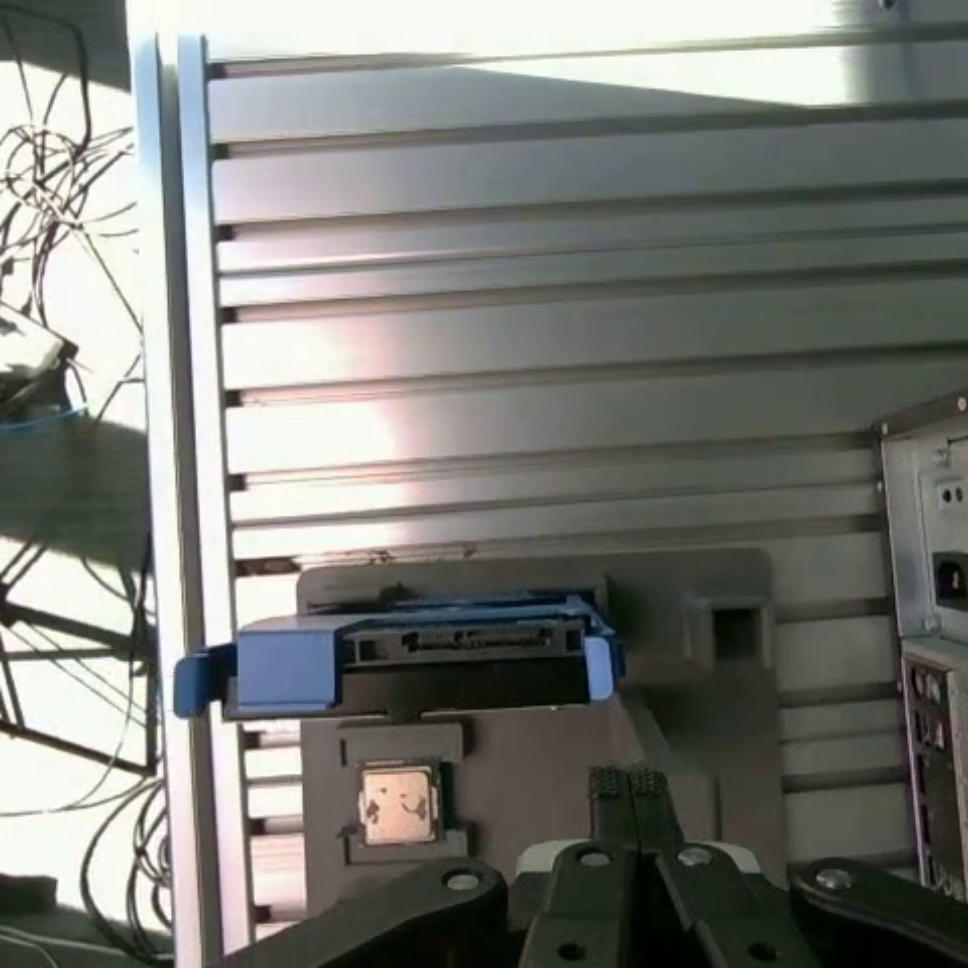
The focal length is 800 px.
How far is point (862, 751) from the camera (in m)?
0.37
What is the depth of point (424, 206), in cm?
38.0
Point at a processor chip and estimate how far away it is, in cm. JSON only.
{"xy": [396, 795], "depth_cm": 34.7}
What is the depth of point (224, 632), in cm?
36.8
